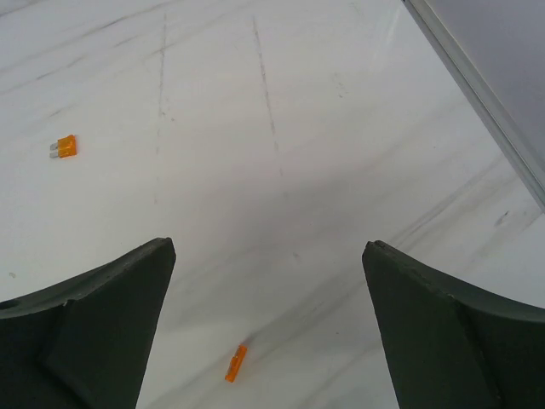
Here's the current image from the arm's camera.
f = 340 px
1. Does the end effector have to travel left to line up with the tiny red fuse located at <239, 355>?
Yes
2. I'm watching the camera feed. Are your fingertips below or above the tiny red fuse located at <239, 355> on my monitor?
Above
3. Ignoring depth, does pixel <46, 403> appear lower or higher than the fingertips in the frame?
Lower
